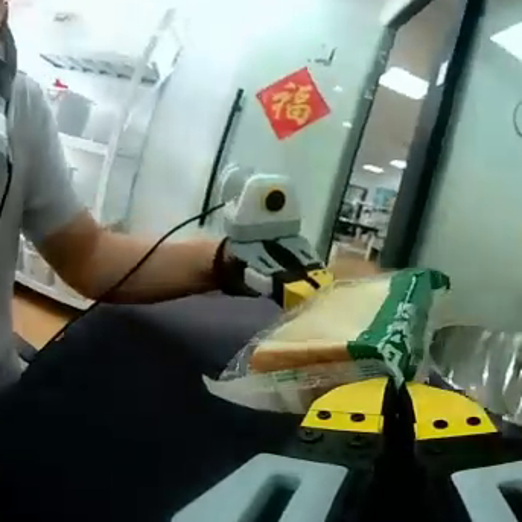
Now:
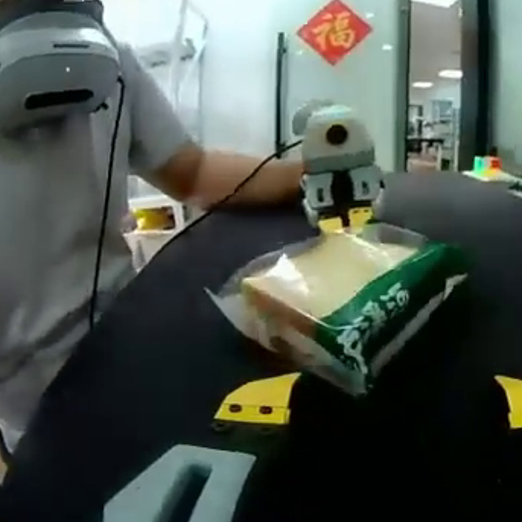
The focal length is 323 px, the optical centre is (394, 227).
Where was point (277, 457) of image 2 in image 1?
on the gripper
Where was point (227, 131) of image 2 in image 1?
[164, 176]
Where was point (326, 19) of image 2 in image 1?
[288, 88]
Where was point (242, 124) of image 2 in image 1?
[180, 172]
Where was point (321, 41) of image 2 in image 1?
[277, 110]
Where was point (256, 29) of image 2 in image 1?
[221, 76]
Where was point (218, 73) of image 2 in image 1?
[172, 110]
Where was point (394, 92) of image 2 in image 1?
[334, 182]
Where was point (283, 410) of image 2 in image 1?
on the gripper
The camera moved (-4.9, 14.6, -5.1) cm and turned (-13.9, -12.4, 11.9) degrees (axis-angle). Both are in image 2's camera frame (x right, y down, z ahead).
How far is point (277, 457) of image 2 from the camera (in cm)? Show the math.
Same point in image 1: it moves with the camera, so can't triangulate
Depth by eye ≈ 4.8 cm
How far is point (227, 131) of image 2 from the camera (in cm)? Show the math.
Same point in image 1: (164, 176)
Lens distortion: too large to triangulate
Depth by eye ≈ 178.2 cm
